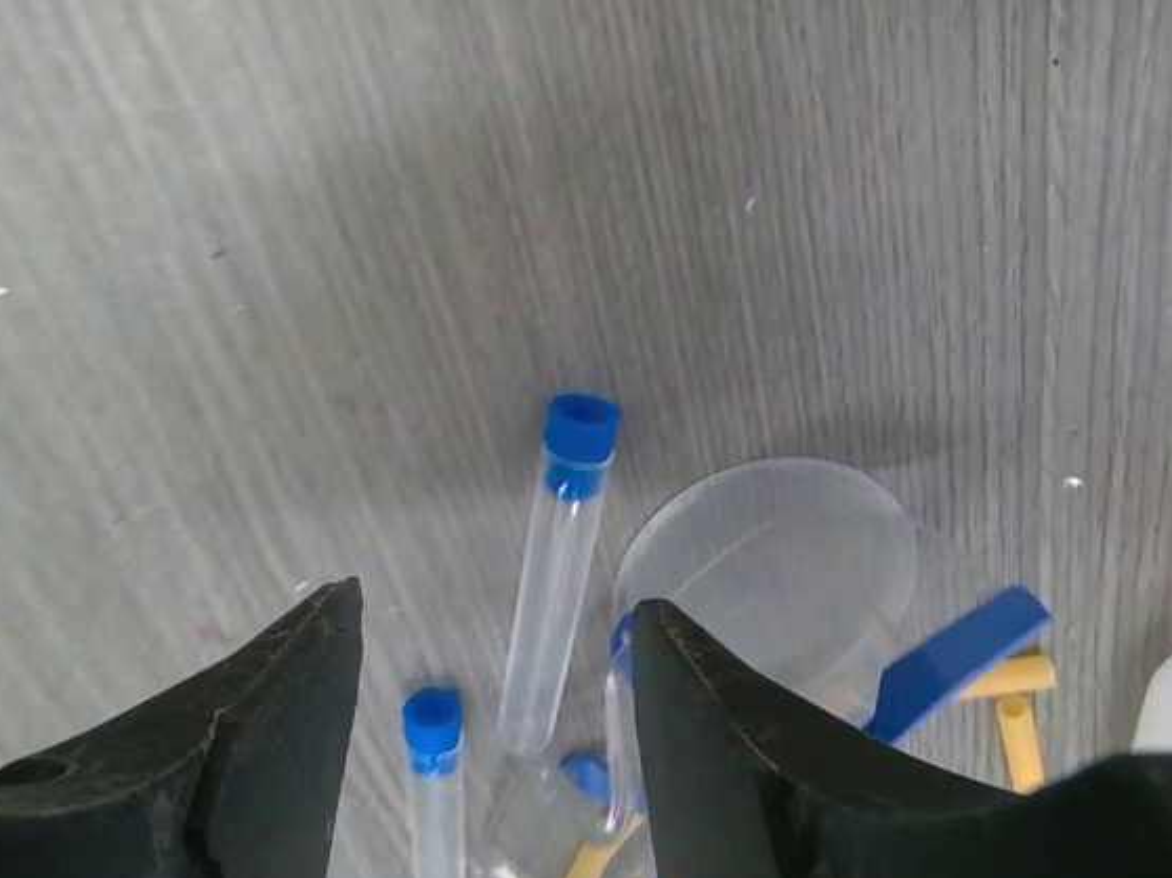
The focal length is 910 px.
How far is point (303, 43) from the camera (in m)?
0.135
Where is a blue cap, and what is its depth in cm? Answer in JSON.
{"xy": [435, 704], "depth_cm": 20.0}
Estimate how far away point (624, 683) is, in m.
0.202
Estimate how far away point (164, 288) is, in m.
0.154
